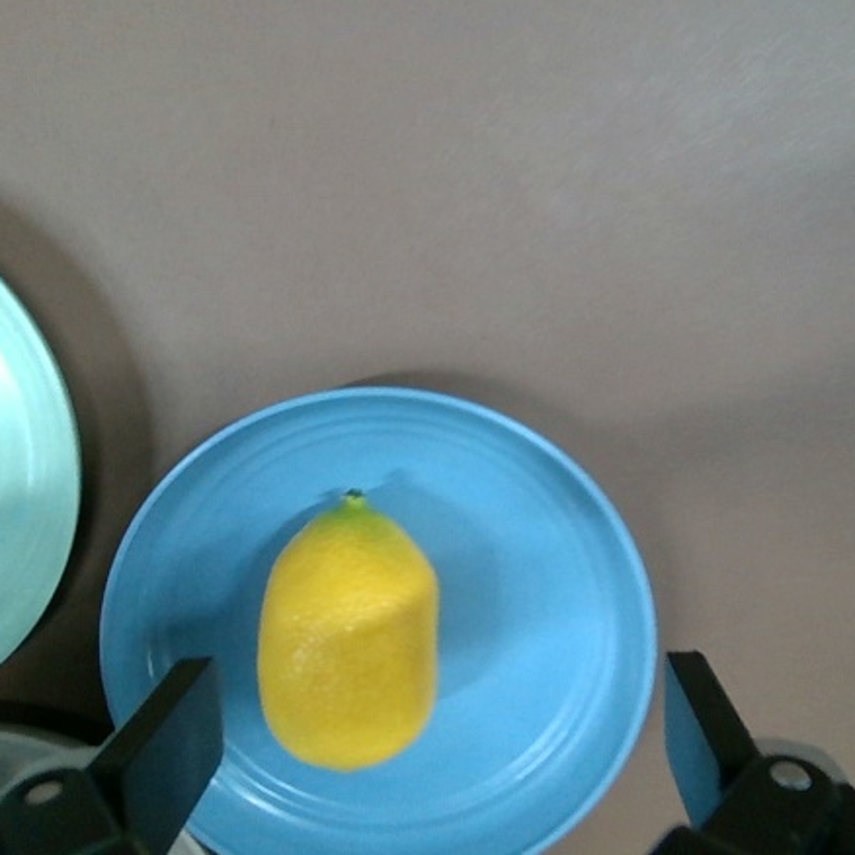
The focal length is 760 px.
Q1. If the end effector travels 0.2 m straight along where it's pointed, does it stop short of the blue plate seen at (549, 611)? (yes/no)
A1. No

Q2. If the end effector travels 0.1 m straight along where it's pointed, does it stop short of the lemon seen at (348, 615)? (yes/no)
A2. No

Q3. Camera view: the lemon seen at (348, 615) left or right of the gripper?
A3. The lemon seen at (348, 615)? left.

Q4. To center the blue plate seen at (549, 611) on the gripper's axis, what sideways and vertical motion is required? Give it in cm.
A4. Move 3.2 cm right and 3.7 cm down.

